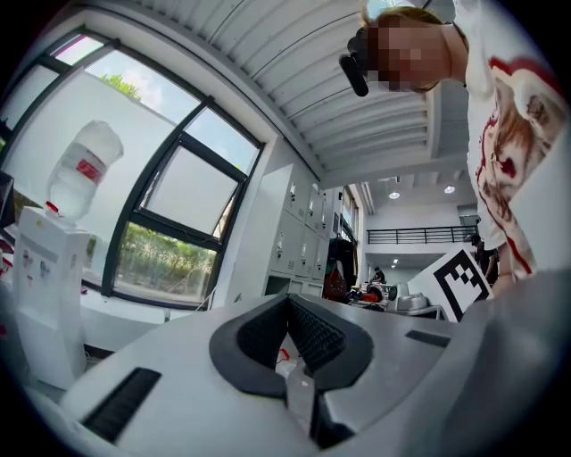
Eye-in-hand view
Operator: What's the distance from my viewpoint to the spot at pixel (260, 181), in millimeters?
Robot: 1382 millimeters from the camera.
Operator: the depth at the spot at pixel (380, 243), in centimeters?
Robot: Looks like 619.3 centimeters.
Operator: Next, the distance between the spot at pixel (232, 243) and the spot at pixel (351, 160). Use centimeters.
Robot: approx 242.3 centimeters
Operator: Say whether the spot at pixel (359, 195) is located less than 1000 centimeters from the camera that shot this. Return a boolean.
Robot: true
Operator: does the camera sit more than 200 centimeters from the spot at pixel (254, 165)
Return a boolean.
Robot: false
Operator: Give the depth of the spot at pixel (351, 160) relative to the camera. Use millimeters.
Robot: 2214 millimeters from the camera.
